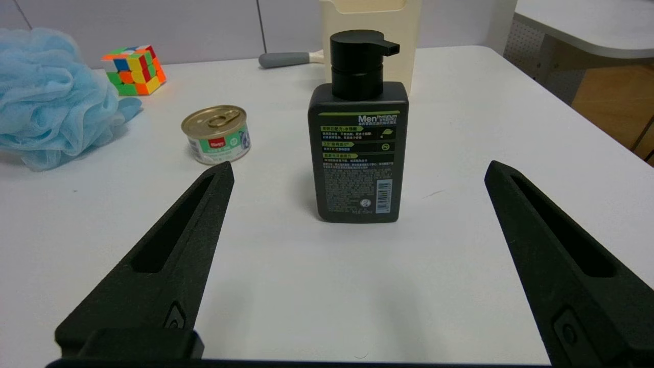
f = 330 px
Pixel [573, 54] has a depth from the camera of 73.4 centimeters.
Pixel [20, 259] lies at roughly 25.3 centimeters from the camera.
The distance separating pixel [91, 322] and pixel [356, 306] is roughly 16.4 centimeters.
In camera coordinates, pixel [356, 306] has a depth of 20.5 centimeters.
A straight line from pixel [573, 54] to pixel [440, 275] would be 78.2 centimeters long.
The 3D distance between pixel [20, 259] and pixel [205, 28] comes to 46.8 centimeters.
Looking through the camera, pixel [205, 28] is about 58.0 centimeters away.
